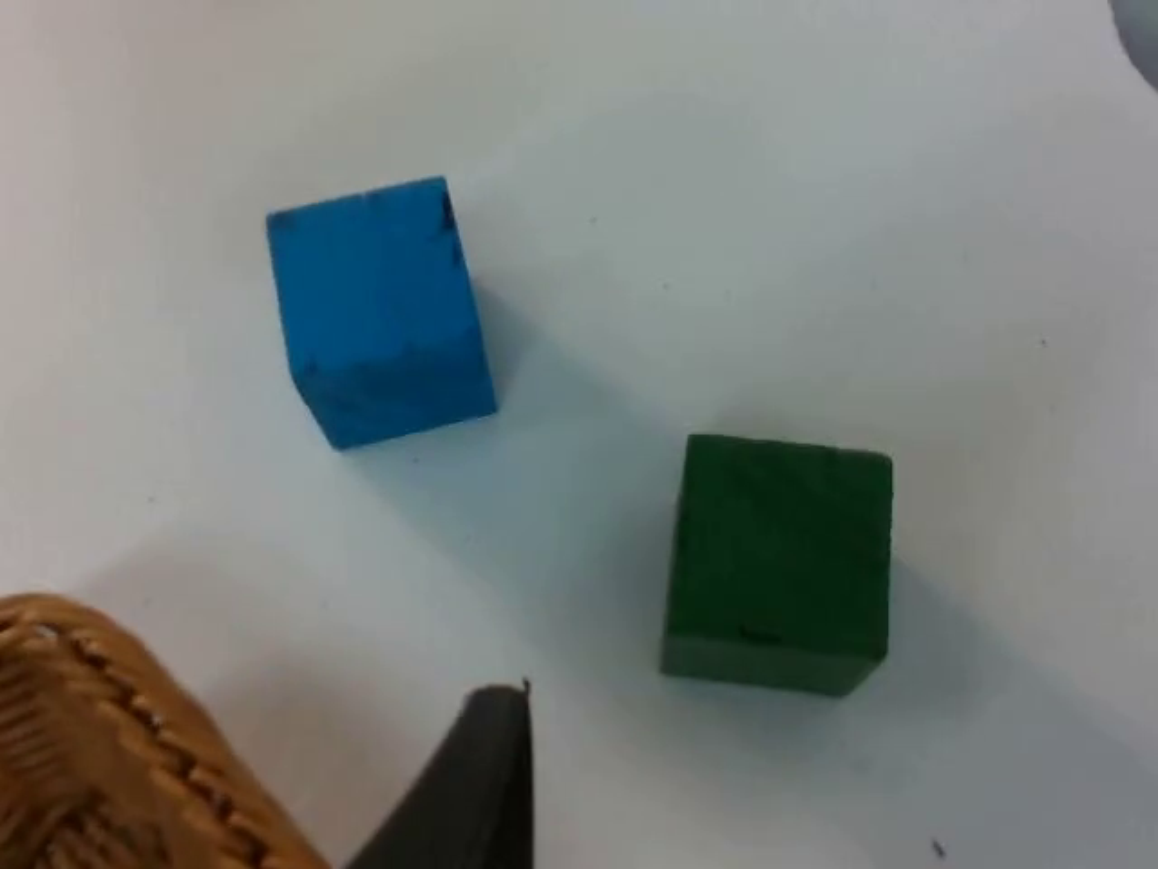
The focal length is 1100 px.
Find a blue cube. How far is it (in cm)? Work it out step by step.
Location: (382, 314)
Opposite edges: (351, 196), (405, 435)
Apparent size = √((405 - 351)² + (435 - 196)²) = 245 px
Actual size ≈ 6.5 cm
Depth = focal length · actual size / apparent size = 1100 · 6.5 / 245 = 29.2 cm
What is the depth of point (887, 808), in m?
0.271
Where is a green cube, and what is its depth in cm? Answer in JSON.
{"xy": [778, 563], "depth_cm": 24.5}
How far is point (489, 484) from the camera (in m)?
0.307
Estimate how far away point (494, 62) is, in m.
0.363
